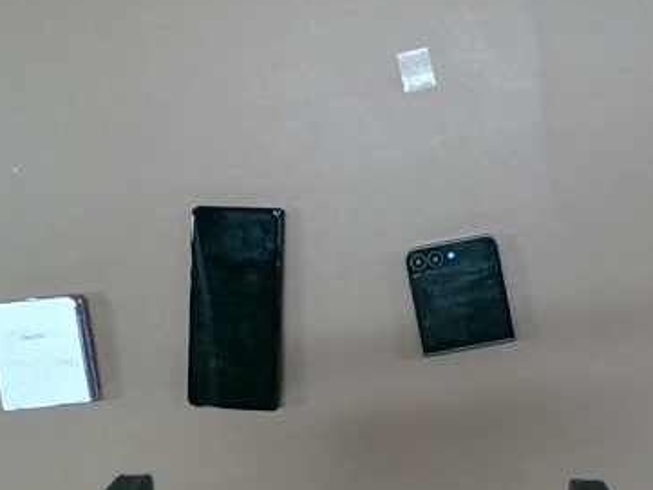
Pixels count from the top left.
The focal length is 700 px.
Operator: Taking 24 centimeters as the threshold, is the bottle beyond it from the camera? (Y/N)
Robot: I'd need a view that shows the bottle, and this one doesn't.
Operator: How far is the point at (53, 254) from me, looking through this camera?
Robot: 58.0 centimeters
